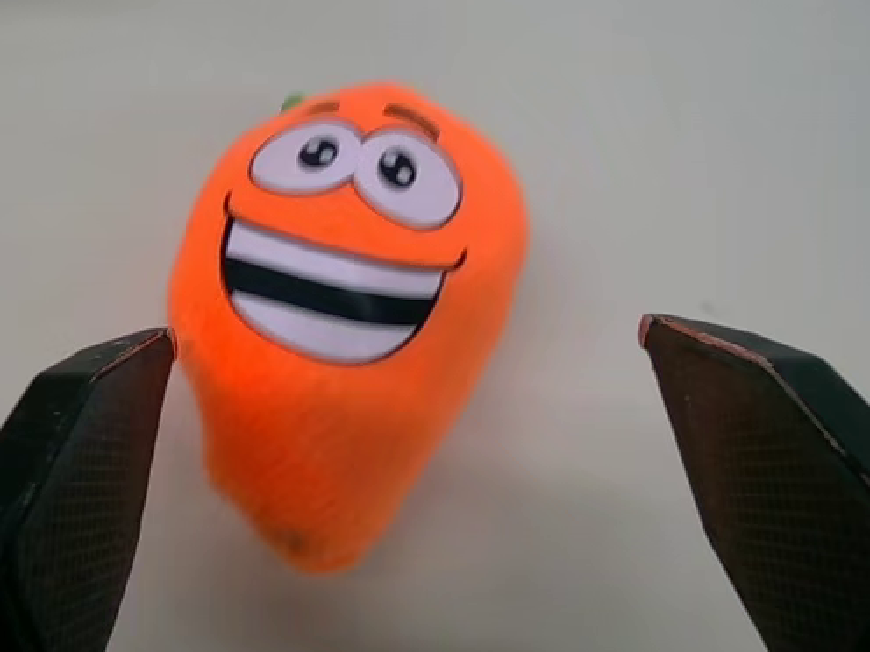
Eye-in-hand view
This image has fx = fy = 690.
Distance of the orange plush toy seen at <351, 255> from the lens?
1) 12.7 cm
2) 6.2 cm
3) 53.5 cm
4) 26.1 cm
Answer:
1)
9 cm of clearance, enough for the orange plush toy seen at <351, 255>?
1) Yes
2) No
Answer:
1)
